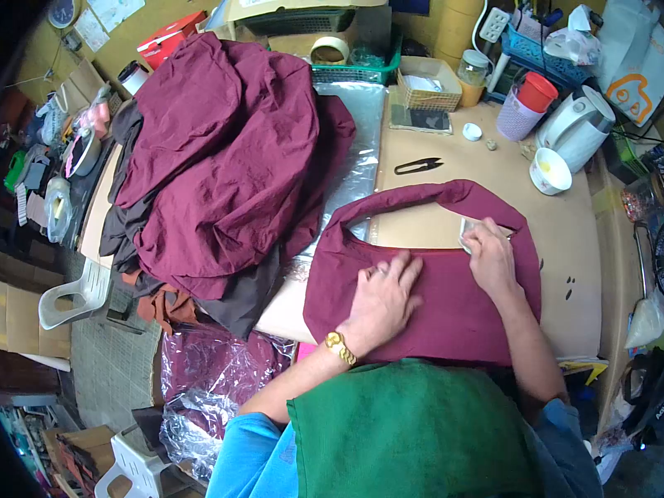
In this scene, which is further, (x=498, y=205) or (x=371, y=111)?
(x=371, y=111)

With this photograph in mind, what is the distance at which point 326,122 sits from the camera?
1.218 ft

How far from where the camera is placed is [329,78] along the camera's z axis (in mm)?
515

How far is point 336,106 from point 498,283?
0.373m

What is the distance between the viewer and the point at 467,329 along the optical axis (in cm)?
33.9

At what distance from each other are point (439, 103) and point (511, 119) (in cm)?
16.6

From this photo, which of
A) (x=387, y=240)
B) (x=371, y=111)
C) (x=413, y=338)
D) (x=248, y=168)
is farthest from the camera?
(x=371, y=111)

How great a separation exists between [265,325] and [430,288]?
0.279 metres

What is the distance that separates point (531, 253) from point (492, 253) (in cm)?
11.9

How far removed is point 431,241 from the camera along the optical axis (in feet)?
1.331

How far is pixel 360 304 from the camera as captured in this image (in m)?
0.346

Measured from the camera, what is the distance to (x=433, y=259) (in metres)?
0.391

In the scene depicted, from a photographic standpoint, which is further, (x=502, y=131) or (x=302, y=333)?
(x=502, y=131)

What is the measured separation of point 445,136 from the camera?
464 mm

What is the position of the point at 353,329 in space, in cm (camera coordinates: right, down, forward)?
(2.7, 10.5, 32.1)

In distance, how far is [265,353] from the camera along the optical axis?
0.511 m

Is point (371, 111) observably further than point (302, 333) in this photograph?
Yes

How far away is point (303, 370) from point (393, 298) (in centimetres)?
15.8

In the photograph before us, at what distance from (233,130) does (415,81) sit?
441 mm

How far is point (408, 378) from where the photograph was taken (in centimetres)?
25.0

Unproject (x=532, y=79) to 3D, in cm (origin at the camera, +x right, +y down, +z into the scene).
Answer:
(38.8, -34.7, 30.2)

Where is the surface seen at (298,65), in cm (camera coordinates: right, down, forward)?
(-5.8, -28.0, 31.4)

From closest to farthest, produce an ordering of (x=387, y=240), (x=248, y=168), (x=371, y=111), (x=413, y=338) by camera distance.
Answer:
1. (x=248, y=168)
2. (x=413, y=338)
3. (x=387, y=240)
4. (x=371, y=111)
